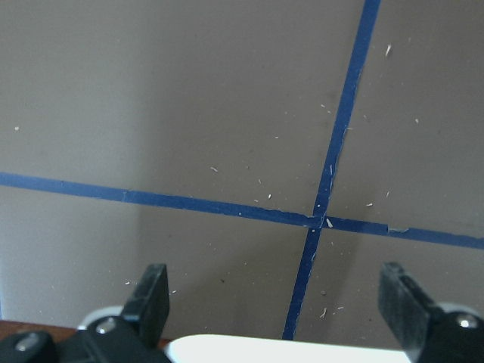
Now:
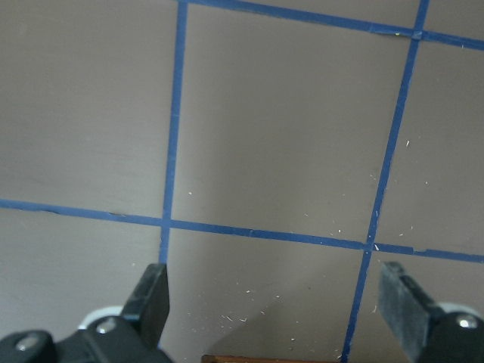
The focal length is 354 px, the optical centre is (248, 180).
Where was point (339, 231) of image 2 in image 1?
[270, 196]
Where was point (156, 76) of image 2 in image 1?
out of view
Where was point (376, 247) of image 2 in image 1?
[329, 223]
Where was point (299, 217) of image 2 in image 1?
[203, 172]
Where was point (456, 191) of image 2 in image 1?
[465, 137]
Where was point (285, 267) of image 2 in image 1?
[184, 250]
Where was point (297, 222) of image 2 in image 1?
[200, 181]
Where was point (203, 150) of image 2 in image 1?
[27, 49]
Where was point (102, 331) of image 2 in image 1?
on the gripper
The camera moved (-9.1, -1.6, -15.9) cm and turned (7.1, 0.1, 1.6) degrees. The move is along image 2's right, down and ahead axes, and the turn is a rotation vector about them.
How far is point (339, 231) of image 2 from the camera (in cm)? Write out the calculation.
In image 1: (270, 196)
Lens distortion: small
Without the rotation = (270, 196) rotated by (-7.1, -0.1, -1.6) degrees = (271, 240)
Shift in x = 271 - 339 = -68 px
Pixels from centre = 271 - 248 = 23 px
Depth = (focal length * move right - pixels from centre * move ahead) / shift = (354 * (-9.1) - 23 * (-15.9)) / (-68) = (-3221.4 - (-365.7)) / (-68) = -2855.7 / (-68) = 42.0 cm
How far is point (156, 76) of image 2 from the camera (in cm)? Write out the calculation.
In image 1: out of view, so can't triangulate
Depth ~ 36.6 cm
